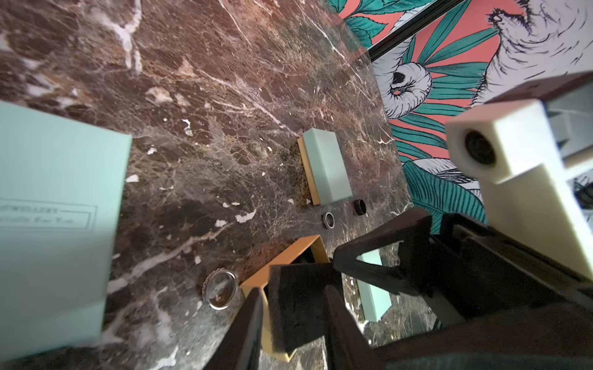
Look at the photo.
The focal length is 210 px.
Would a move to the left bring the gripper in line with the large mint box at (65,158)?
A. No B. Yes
B
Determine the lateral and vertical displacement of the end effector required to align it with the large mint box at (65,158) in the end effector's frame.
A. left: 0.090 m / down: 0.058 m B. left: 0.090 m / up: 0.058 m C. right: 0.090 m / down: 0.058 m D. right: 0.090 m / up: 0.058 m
B
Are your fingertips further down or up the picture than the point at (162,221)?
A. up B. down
B
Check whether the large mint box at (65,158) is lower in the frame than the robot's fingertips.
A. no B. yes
A
